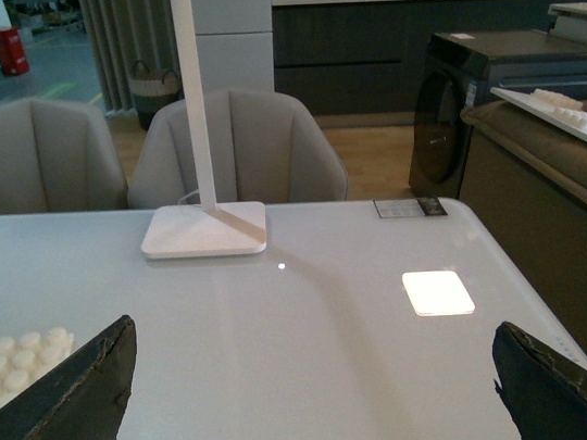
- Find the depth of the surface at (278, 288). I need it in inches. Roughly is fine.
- approximately 27 inches
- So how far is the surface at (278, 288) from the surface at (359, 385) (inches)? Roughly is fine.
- approximately 8 inches
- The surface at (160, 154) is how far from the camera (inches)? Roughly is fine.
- approximately 38 inches
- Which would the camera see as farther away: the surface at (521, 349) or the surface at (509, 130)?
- the surface at (509, 130)
